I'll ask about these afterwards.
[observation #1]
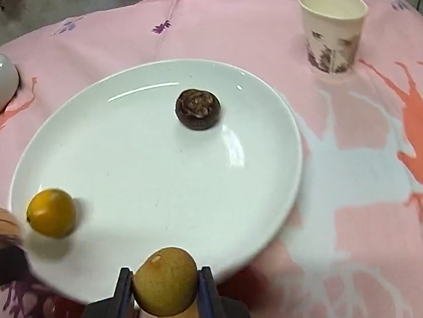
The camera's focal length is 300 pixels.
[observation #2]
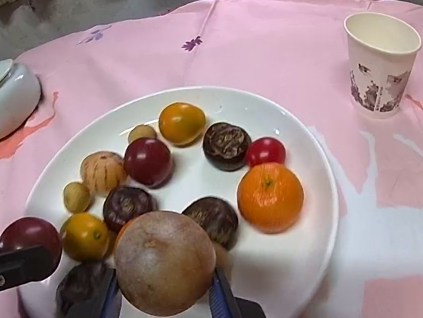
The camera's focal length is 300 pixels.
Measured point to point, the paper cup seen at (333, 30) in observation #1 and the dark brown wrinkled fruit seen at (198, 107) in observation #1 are 0.152 metres apart.
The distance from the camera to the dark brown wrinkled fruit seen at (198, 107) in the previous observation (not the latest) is 0.264 metres.
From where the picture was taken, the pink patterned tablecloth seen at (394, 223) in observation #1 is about 0.183 metres away.
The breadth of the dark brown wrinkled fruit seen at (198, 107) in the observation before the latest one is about 0.041 metres.
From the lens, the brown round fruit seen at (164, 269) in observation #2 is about 0.104 metres away.
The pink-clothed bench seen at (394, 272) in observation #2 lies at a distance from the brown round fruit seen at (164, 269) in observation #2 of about 0.169 metres.
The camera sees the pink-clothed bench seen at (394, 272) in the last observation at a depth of 0.162 metres.
